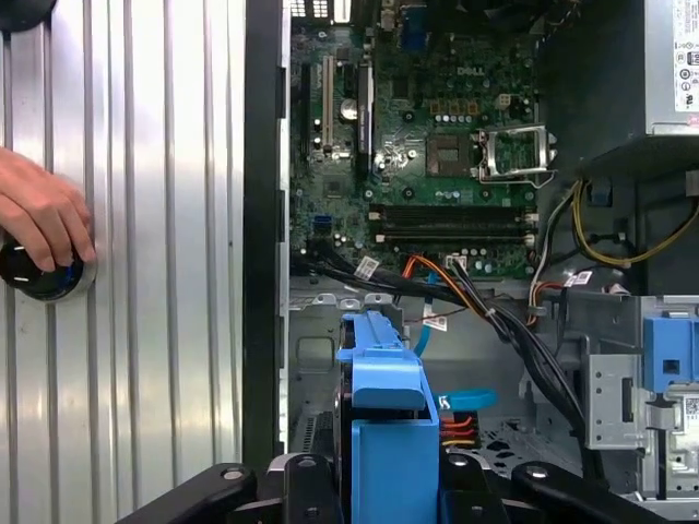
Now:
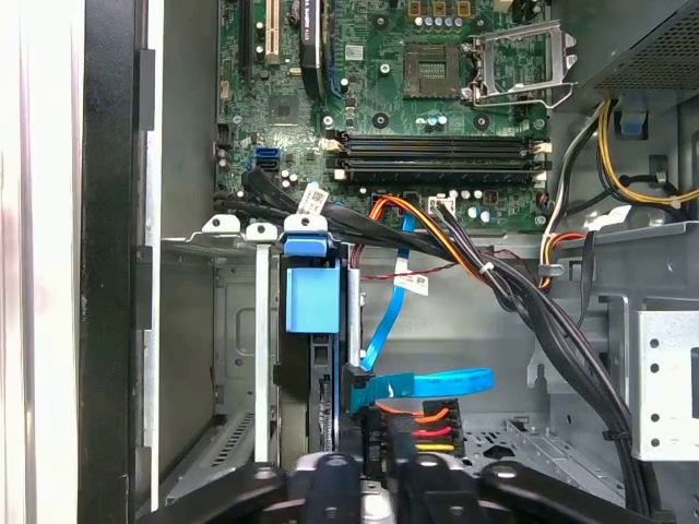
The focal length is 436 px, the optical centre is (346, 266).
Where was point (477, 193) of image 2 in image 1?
[483, 251]
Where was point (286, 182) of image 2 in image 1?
[338, 242]
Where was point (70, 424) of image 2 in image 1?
[166, 426]
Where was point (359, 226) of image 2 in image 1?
[398, 284]
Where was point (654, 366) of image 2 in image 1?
[598, 389]
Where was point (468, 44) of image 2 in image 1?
[475, 134]
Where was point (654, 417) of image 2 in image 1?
[598, 422]
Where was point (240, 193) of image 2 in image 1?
[303, 251]
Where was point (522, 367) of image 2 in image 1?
[515, 383]
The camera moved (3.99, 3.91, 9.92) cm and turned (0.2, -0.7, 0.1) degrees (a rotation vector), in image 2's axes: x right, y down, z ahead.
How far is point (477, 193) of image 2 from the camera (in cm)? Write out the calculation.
In image 1: (483, 251)
Lens distortion: small
Without the rotation = (483, 251) rotated by (-0.2, 0.7, -0.1) degrees = (489, 252)
Shift in y = 252 − 193 = 59 px
Pixels from centre = 252 − 266 = -14 px
Depth = (focal length × move down − pixels from centre × move ahead) ÷ shift = (436 × 3.91 − (-14) × 9.92) ÷ 59 = (1704.76 − (-138.88)) ÷ 59 = 1843.64 ÷ 59 = 31.2 cm
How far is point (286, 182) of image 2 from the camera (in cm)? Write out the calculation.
In image 1: (338, 242)
Lens distortion: small
Without the rotation = (338, 242) rotated by (-0.2, 0.7, -0.1) degrees = (343, 244)
Shift in y = 244 − 182 = 62 px
Pixels from centre = 244 − 266 = -22 px
Depth = (focal length × move down − pixels from centre × move ahead) ÷ shift = (436 × 3.91 − (-22) × 9.92) ÷ 62 = (1704.76 − (-218.24)) ÷ 62 = 1923 ÷ 62 = 31.0 cm
